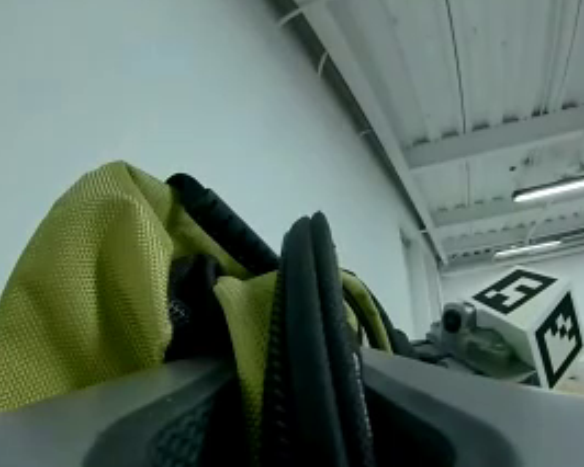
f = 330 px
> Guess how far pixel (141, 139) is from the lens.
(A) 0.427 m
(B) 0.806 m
(A)
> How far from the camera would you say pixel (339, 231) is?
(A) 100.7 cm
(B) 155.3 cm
(A)
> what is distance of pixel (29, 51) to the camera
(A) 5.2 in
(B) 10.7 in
(B)
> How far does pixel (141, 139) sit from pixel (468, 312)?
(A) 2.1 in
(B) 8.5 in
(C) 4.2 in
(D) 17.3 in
(D)
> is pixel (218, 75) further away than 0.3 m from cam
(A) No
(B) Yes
(B)
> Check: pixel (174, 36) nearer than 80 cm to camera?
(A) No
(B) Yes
(B)
